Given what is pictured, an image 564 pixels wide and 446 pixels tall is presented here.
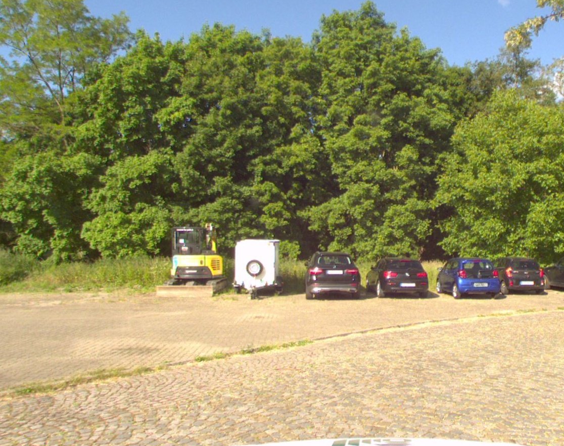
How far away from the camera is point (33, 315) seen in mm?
13802

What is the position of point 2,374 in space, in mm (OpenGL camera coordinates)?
(-3593, -2003, -7107)

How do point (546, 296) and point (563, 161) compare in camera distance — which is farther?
point (563, 161)

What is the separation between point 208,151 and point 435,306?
1820 centimetres

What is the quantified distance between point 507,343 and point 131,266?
17376 mm

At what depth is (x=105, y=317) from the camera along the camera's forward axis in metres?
13.4

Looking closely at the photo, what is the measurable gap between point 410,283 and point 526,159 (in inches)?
504

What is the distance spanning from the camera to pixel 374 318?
454 inches

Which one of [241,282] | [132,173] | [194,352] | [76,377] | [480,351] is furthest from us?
[132,173]

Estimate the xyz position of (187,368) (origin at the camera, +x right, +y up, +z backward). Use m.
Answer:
(-1.26, -2.03, -7.11)

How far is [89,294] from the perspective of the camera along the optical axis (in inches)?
779

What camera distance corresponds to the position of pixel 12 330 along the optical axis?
433 inches

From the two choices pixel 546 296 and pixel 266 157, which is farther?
pixel 266 157

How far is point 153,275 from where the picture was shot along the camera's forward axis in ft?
73.7

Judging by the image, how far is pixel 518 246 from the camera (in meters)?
25.8

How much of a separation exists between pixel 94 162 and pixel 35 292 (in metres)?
12.0

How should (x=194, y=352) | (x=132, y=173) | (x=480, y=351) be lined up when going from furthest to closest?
(x=132, y=173)
(x=194, y=352)
(x=480, y=351)

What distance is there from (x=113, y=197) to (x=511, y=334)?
24.8 meters

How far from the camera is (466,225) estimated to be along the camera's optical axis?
29.3 m

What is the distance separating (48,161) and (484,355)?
2911 centimetres

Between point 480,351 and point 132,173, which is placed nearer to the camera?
point 480,351

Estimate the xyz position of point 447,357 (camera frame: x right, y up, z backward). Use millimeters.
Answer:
(2446, -1956, -6818)

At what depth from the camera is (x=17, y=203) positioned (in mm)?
29561
